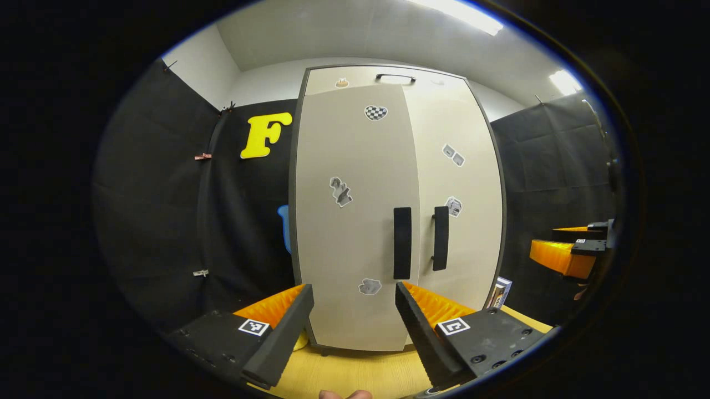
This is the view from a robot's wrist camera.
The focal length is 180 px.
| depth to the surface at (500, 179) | 33 centimetres |
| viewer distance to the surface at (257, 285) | 78 centimetres |
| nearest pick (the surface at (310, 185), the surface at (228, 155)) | The surface at (310, 185) |
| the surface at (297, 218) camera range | 35 centimetres |
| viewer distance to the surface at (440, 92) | 36 centimetres |
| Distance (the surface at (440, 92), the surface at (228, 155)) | 105 centimetres |
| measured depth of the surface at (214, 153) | 76 centimetres |
